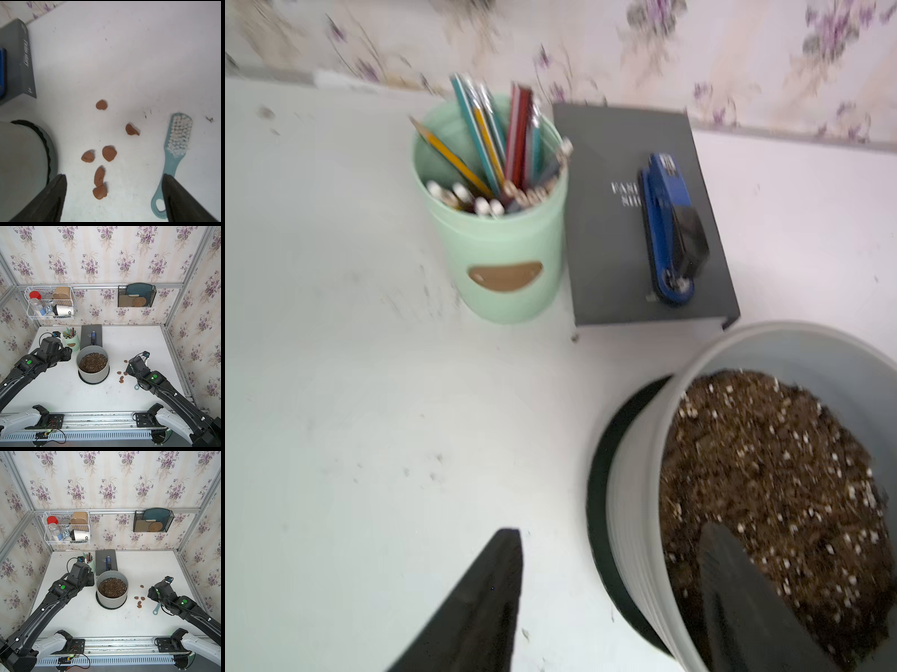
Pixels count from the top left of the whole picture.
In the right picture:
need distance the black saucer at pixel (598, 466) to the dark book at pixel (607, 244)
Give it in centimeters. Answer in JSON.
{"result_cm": 20.2}
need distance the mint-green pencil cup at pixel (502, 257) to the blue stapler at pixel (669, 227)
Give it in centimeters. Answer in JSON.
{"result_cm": 16.4}
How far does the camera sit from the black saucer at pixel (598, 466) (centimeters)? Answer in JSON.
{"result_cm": 34.2}
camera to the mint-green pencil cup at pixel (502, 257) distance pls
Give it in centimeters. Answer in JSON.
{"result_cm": 27.6}
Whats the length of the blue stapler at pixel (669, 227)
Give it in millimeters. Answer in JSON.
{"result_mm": 149}
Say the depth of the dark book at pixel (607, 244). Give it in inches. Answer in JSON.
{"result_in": 15.1}
